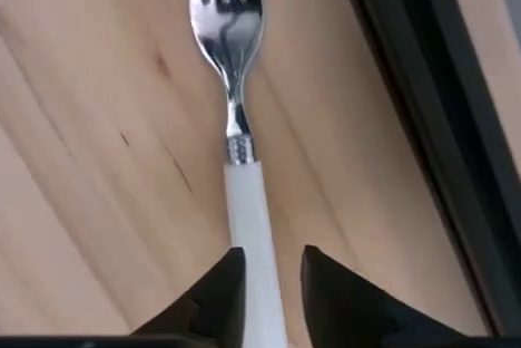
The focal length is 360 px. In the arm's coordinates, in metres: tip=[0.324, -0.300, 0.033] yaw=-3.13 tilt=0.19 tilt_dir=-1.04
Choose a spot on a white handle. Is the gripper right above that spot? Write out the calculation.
White handle: at (253, 247)
Where the gripper would land: (277, 236)
Offset right in the picture ≈ -0.008 m
Offset up in the picture ≈ -0.002 m
Picture right, in the arm's axes = (cos(yaw), sin(yaw)) = (cos(-3.13), sin(-3.13)) = (-1.000, -0.012)
Picture up, in the arm's axes = (-sin(yaw), cos(yaw)) = (0.012, -1.000)
Move = offset right * picture right + offset up * picture up = -0.008 * (-1.000, -0.012) + (-0.002) * (0.012, -1.000) = (0.008, 0.002) m
Goal = tip + move = (0.324, -0.300) + (0.008, 0.002) = (0.332, -0.298) m
Distance to move = sqrt(0.008^2 + 0.002^2) = 0.008 m
Lined up (within 0.02 m)? 0.008 < 0.02, so yes
